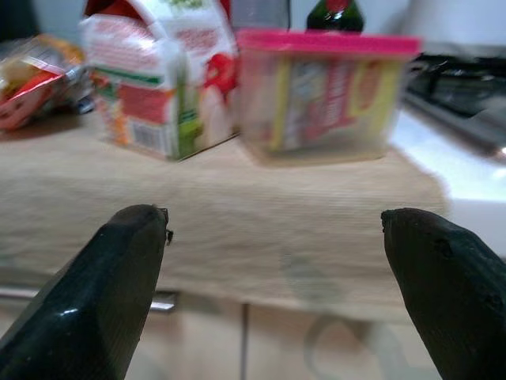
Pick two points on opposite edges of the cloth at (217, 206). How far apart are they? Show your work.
Real size ~ 8.4 cm
Endpoints: (207, 294), (226, 143)
Size in the image = sqrt((226 - 207)**2 + (294 - 143)**2) = 152 px
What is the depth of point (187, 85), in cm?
17.2
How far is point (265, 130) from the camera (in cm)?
15.8
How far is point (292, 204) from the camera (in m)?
0.146
